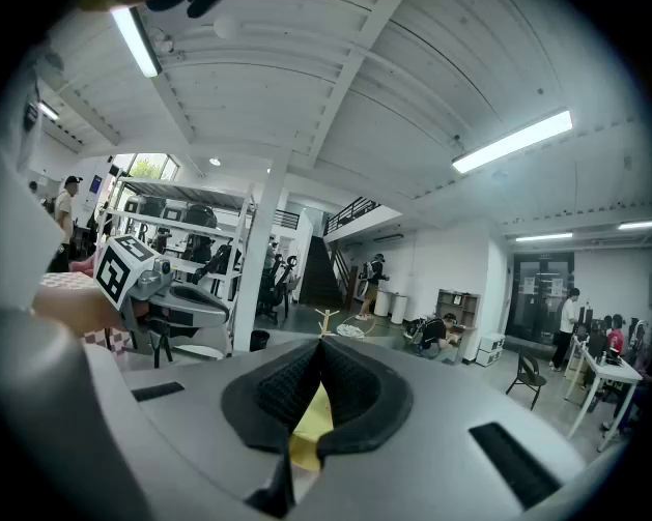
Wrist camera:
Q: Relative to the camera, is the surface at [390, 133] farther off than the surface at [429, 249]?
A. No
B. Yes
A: A
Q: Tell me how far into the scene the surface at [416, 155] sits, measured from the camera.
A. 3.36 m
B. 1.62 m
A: B
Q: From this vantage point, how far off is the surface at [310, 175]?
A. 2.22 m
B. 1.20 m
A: A
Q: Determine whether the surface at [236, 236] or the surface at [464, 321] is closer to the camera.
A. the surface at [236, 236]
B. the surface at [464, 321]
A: A
